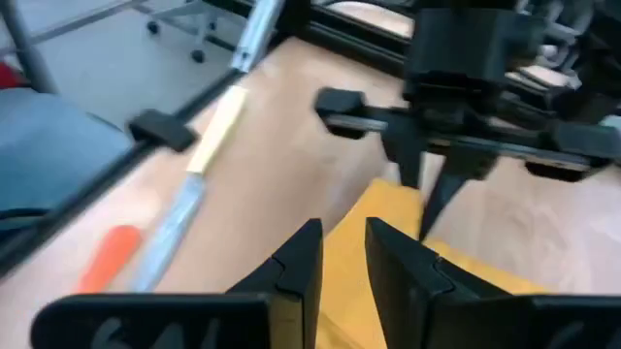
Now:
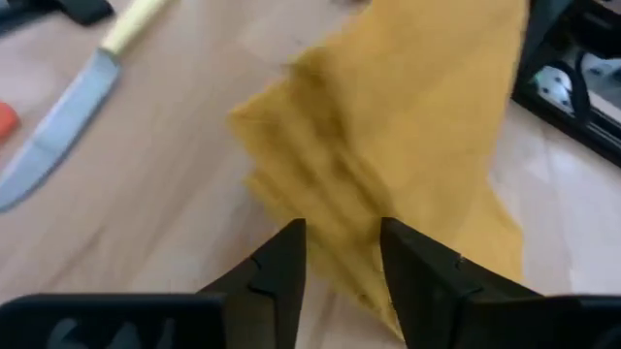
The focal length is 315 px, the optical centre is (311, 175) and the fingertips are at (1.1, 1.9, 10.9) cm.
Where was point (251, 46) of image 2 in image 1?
[303, 146]
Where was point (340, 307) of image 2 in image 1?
out of view
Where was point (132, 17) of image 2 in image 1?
[211, 143]
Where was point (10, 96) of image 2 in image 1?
[134, 218]
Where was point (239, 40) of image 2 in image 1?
[293, 143]
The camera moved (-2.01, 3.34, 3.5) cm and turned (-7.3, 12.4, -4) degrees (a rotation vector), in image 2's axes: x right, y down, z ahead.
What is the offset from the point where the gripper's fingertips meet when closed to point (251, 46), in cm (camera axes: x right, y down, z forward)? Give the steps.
Match in image 1: (303, 146)
Lens distortion: small
With the camera's turn undone = (303, 146) rotated by (7.3, -12.4, 4) degrees = (236, 100)
Disparity in y = 100 - 46 = 54 px
Pixels from centre = 100 - 175 = -75 px
Depth = (focal length * move down - pixels from centre * move ahead) / disparity = (315 * 3.34 - (-75) * 3.5) / 54 = (1052.1 - (-262.5)) / 54 = 1314.6 / 54 = 24.3 cm
Right of the camera ≈ -4.7 cm
Down from the camera ≈ -10.1 cm
Offset = (right, down, depth) - fingertips = (-4.7, -10.1, 24.3) - (1.1, 1.9, 10.9) = (-5.8, -12.0, 13.4) cm
Between the fingers? no
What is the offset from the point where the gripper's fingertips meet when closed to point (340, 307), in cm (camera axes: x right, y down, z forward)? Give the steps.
Match in image 1: out of view, so can't triangulate
Depth ≈ 16.5 cm
Right of the camera = (x - centre x) * depth / focal length = (340 - 311) * 16.5 / 315 = 1.5 cm
Down from the camera = (y - centre y) * depth / focal length = (307 - 175) * 16.5 / 315 = 6.9 cm
Offset = (right, down, depth) - fingertips = (1.5, 6.9, 16.5) - (1.1, 1.9, 10.9) = (0.4, 5.0, 5.6) cm
Between the fingers? no
